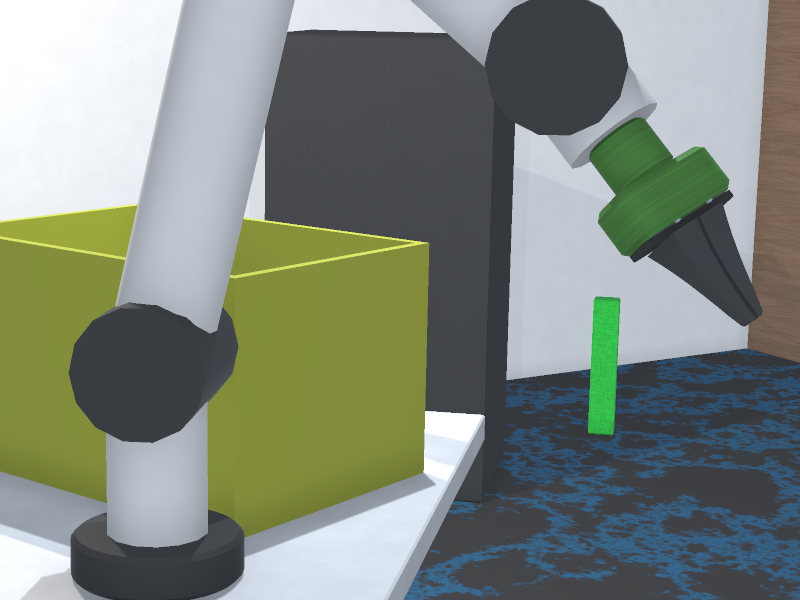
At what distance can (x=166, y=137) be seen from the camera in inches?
46.26

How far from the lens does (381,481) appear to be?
1500mm

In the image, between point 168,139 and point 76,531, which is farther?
point 76,531

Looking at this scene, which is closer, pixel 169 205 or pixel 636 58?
pixel 169 205

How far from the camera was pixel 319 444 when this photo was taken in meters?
1.421

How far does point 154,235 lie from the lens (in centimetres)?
118.5

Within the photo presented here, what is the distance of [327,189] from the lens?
142.01 inches

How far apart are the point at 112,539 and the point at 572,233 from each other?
3725mm

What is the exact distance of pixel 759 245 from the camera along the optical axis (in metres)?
5.257

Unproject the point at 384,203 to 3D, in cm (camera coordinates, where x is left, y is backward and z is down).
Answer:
(3.4, -358.9, -21.1)

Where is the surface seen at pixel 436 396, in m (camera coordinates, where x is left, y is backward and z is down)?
(-0.081, -3.647, 0.215)

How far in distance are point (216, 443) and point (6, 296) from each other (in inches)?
10.92

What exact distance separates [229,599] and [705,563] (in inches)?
88.48

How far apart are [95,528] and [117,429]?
11.2cm

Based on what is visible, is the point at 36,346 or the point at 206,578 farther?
the point at 36,346

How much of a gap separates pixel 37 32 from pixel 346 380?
2693 millimetres

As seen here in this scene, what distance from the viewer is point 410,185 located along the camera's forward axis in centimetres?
357.1

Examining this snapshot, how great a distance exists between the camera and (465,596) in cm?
311.1

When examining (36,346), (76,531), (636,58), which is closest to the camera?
(76,531)

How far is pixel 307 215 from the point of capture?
3626 millimetres

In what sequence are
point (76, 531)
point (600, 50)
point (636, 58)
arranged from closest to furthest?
1. point (600, 50)
2. point (76, 531)
3. point (636, 58)

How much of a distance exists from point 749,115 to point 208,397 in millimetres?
4203

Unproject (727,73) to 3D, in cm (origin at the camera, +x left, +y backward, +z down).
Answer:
(-101.8, -509.3, -70.4)
